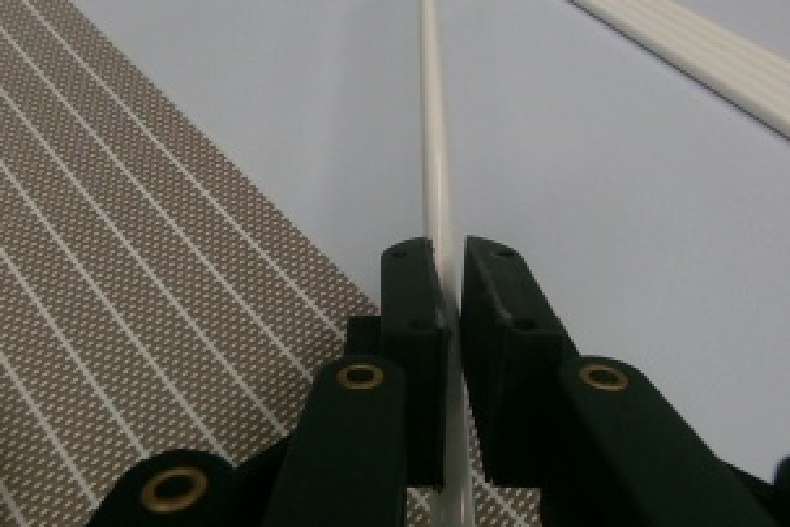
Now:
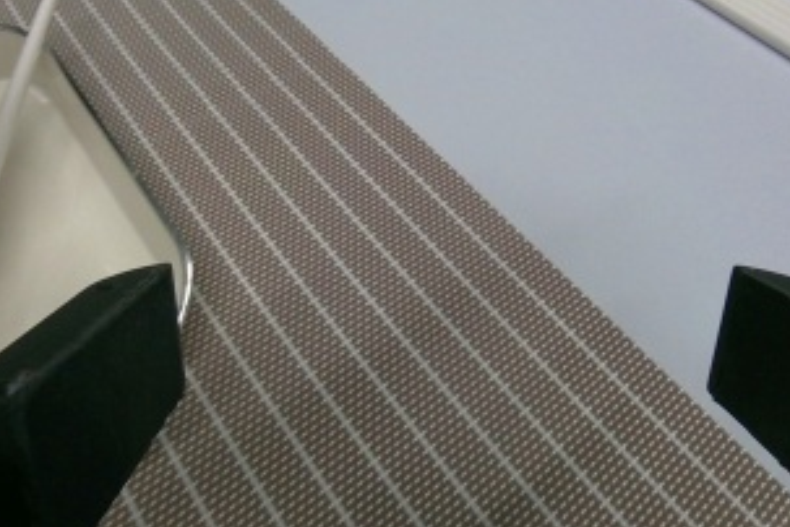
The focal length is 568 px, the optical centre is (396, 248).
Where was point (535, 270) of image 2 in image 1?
hidden
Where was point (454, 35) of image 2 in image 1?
[337, 85]
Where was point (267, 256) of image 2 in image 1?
[93, 411]
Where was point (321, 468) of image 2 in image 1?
out of view
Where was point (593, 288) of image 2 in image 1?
hidden
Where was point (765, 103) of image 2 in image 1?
[691, 151]
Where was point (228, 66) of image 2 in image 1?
[54, 144]
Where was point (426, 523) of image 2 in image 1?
out of view
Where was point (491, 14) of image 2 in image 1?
[380, 56]
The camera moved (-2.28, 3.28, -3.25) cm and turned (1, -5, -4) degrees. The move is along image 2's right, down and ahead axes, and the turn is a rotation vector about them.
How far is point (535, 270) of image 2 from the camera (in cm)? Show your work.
Same point in image 1: hidden, so can't triangulate
Estimated depth ≈ 16.8 cm
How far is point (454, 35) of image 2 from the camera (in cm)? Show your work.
Same point in image 1: (337, 85)
Lens distortion: small
Corrected for the turn = (337, 85) rotated by (-1, 5, 4) degrees = (398, 94)
Parallax in y = 94 - 35 = 59 px
Pixels from centre = 94 - 248 = -154 px
Depth = (focal length × move down - pixels from centre × move ahead) / parallax = (568 × 3.28 - (-154) × (-3.25)) / 59 = (1863.04 - 500.5) / 59 = 1362.54 / 59 = 23.1 cm
